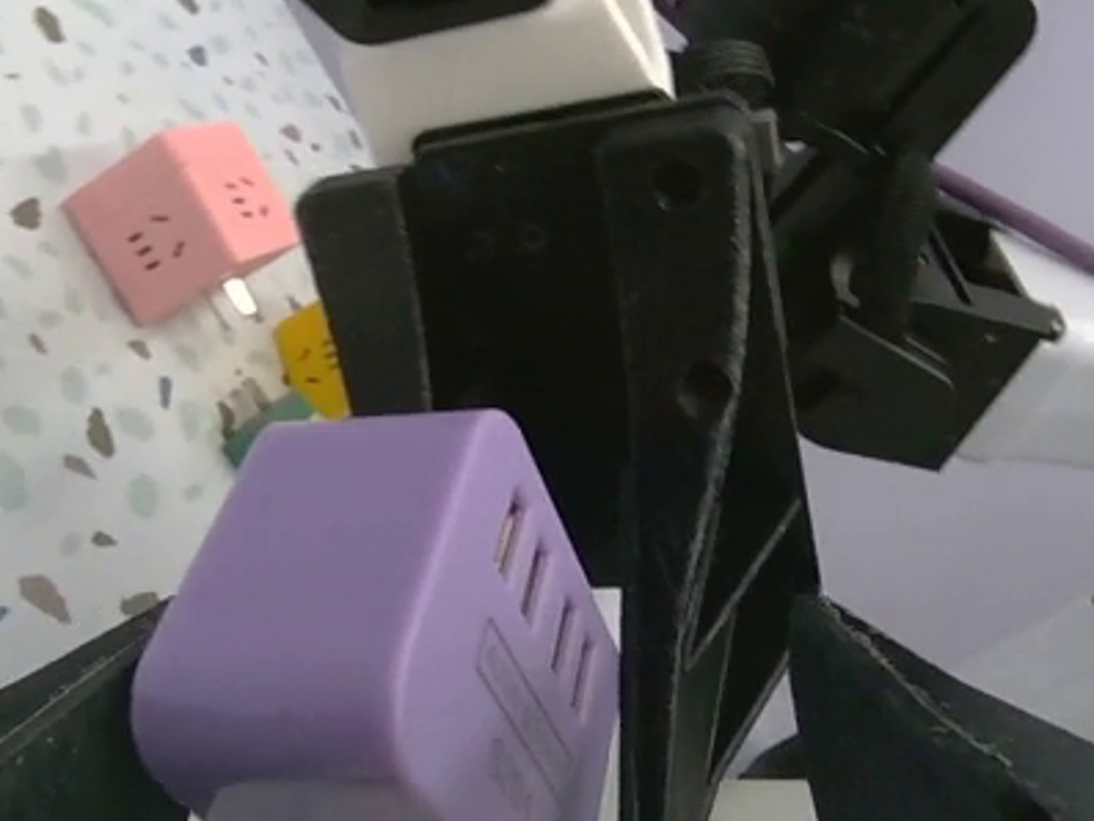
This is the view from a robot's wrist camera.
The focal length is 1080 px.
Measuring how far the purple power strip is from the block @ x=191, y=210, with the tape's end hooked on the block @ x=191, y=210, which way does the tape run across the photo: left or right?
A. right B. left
A
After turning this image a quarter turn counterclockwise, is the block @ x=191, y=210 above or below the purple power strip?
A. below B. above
A
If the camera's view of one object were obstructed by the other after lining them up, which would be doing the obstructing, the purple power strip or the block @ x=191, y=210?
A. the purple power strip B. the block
A
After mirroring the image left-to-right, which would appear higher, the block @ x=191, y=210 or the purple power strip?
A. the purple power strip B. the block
B
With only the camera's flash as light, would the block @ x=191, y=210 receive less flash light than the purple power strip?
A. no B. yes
B
